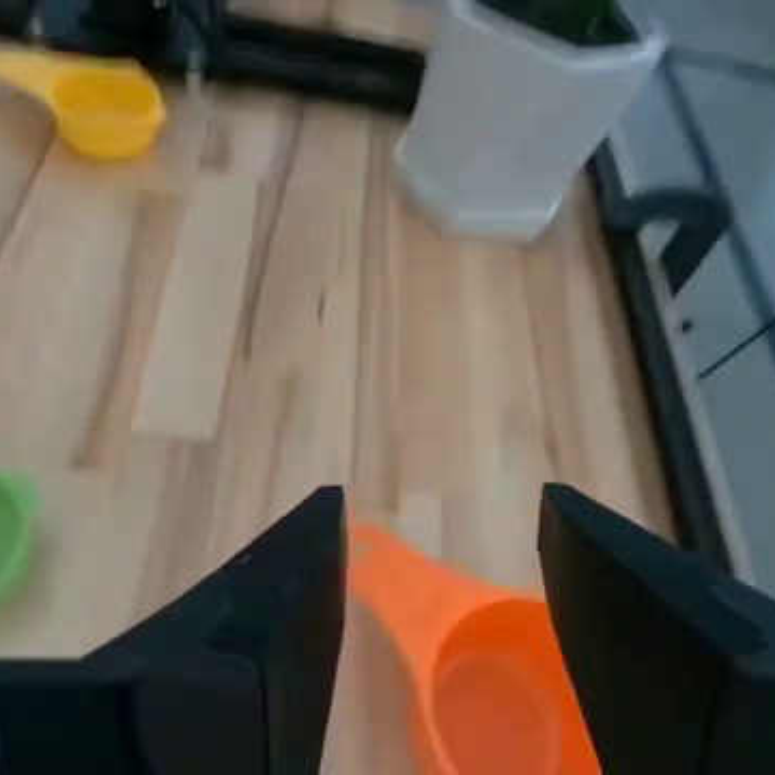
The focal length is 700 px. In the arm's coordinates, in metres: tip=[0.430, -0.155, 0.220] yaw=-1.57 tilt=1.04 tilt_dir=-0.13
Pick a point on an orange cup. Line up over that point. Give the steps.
Orange cup: pixel (498, 722)
Spot straight below the gripper: (287, 770)
Error right in the picture ~ 0.090 m
Error up in the picture ~ 0.022 m
Picture right, in the arm's axes = (cos(yaw), sin(yaw)) = (cos(-1.57), sin(-1.57)) = (0.001, -1.000)
Picture up, in the arm's axes = (-sin(yaw), cos(yaw)) = (1.000, 0.001)
Move = error right * picture right + error up * picture up = 0.090 * (0.001, -1.000) + 0.022 * (1.000, 0.001) = (0.022, -0.090) m
Target = tip + move = (0.430, -0.155) + (0.022, -0.090) = (0.452, -0.245) m
Distance to move = sqrt(0.022**2 + (-0.090)**2) = 0.093 m
Lined up already (within 0.02 m)? 0.093 >= 0.02, so no
